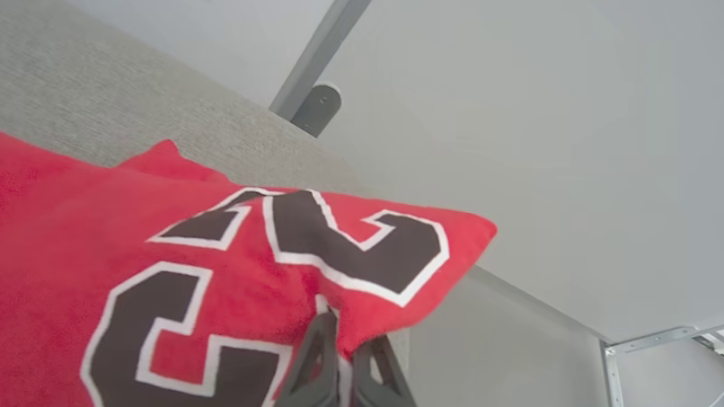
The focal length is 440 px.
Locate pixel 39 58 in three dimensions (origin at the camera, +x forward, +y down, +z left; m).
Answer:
(0.258, -0.086, 0.192)

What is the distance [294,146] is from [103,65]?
0.146 meters

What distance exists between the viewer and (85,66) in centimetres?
27.5

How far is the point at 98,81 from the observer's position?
276 millimetres

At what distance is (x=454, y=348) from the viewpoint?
0.802 metres

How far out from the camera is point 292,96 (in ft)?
1.783

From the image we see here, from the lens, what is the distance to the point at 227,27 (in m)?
0.454

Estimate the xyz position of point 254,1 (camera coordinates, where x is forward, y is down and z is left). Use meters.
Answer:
(0.436, -0.192, 0.103)

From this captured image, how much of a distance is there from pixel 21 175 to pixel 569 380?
1.034m

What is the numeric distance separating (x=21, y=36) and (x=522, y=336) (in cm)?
93.0

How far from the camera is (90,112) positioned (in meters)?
0.261

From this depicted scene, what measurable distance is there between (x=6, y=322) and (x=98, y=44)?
20.4 cm

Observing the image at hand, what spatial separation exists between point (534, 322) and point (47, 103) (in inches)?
37.89

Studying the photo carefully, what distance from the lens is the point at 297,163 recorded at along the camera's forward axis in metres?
0.361

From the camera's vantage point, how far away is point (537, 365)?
90.1 centimetres

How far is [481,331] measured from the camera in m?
0.859

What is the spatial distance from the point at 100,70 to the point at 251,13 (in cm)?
20.0

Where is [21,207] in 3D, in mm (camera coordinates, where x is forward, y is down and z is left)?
(189, 2, 153)
